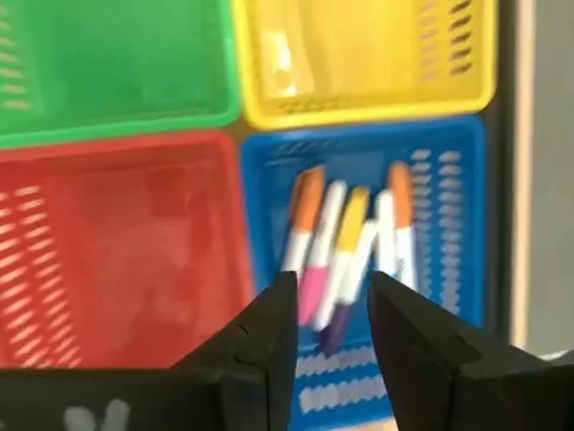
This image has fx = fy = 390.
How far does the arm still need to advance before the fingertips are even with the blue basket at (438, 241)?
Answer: 10.3 cm
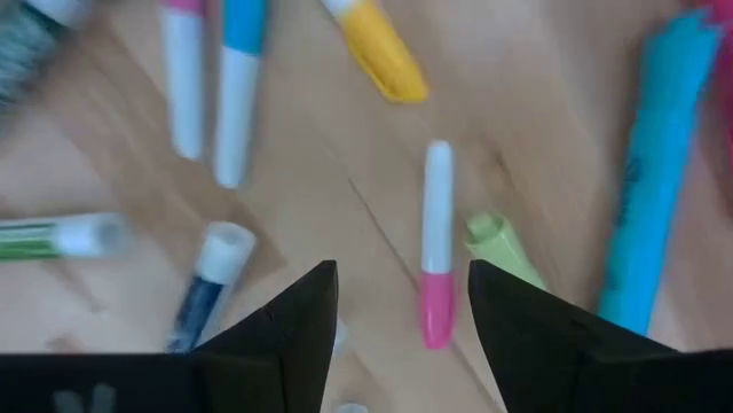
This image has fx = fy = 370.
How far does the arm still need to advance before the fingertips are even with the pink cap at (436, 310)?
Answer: 3.2 cm
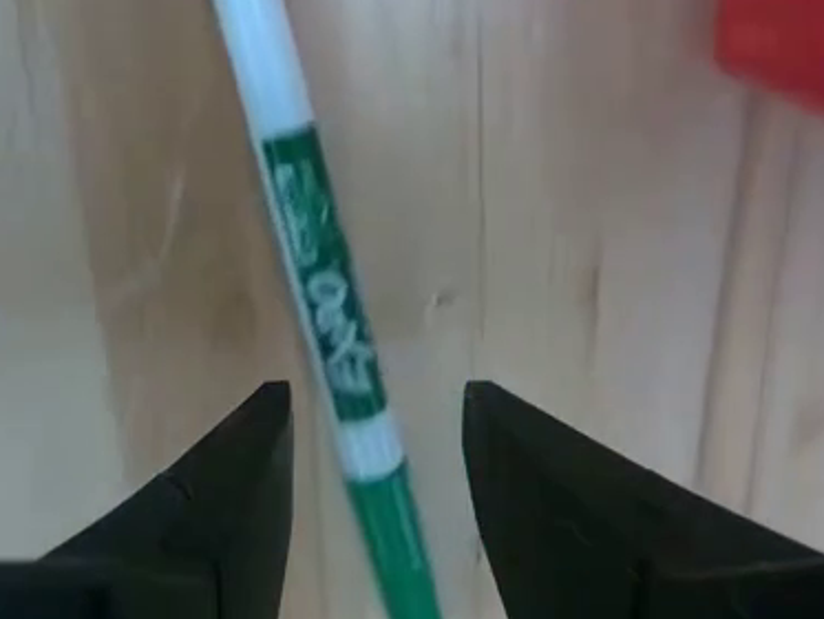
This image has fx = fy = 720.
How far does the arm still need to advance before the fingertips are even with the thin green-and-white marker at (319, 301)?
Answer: 1.0 cm
